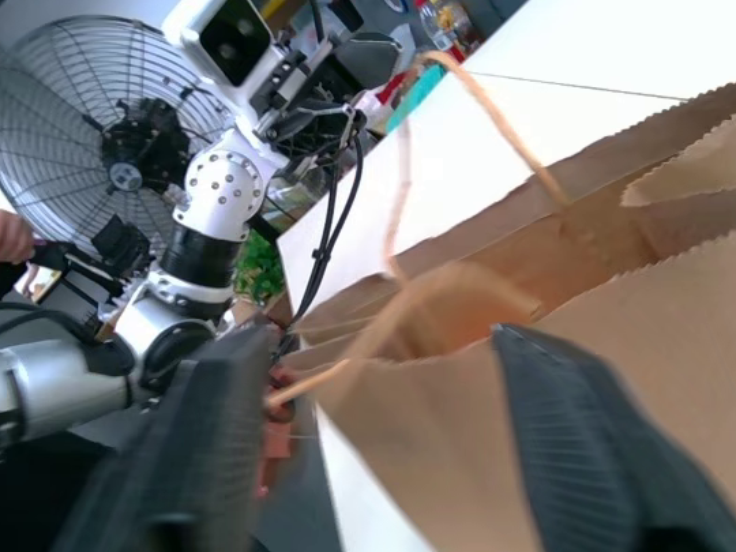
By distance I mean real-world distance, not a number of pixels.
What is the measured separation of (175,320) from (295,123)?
167mm

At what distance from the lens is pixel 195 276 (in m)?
0.399

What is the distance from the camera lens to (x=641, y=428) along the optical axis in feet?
0.222

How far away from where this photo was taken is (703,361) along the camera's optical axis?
0.129 meters

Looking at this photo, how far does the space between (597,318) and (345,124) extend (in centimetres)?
25.2

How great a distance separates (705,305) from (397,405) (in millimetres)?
93

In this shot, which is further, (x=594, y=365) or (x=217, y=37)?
(x=217, y=37)

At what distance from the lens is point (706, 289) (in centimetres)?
12.0

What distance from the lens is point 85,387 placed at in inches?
13.98

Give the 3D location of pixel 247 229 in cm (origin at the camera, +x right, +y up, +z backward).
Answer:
(-9.4, 3.6, -41.6)

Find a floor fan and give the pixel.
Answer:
(85, 141)

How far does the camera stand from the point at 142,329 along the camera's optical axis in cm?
38.1

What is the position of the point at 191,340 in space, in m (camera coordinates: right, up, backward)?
(-0.128, -0.047, -0.385)

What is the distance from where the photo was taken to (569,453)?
70 millimetres

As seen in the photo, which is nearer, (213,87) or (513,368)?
(513,368)

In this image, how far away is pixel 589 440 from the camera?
0.218 ft

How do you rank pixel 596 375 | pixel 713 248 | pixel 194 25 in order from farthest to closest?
1. pixel 194 25
2. pixel 713 248
3. pixel 596 375

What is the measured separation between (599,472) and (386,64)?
312 millimetres
